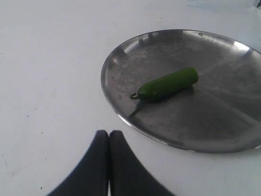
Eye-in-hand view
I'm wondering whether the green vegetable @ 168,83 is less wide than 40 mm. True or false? true
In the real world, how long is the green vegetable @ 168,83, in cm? Probably 9.5 cm.
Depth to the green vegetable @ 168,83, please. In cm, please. Approximately 30.8 cm.
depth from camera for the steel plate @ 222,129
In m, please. About 0.275 m.
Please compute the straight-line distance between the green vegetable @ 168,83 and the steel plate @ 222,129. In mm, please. Roughly 82 mm in a straight line.
